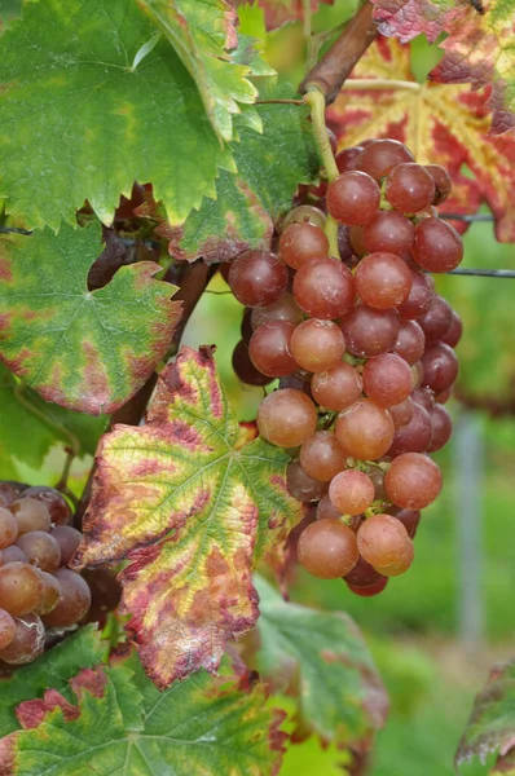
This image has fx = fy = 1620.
Question: Please compute the straight-line distance between the individual grape at [324, 289] and the green grape leaf with red edges at [185, 519]. No need to be exact. Reply in plain English.
Answer: roughly 3 in

Question: Can you tell how far the grape bunch at [356, 357] is from the camera? No need to be exact. Reply in plain English.
Answer: The camera is 19 in from the grape bunch at [356, 357].

Question: Could you tell me how far apart the grape bunch at [356, 357] and the brown vine stem at [144, 395] really are? No need to be exact. Reply in plain English.
Answer: Straight line: 3 in.

Question: How far from point [356, 343] is point [39, 199]? No need to be exact. Reply in plain English.
Answer: 4 in or so.

Question: Can you tell how far point [39, 199] is from the camera? No need to be exact. Reply in plain English.
Answer: It's 19 in away.

Question: How far into the scene is the green grape leaf with red edges at [185, 519], counting from the camera? No need to be exact. Reply in plain English.
Answer: It's roughly 18 in from the lens.

Question: Compute the depth of the individual grape at [324, 289] in camera coordinates. No need to be exact. Reply in plain English.
Answer: 18 in or so.

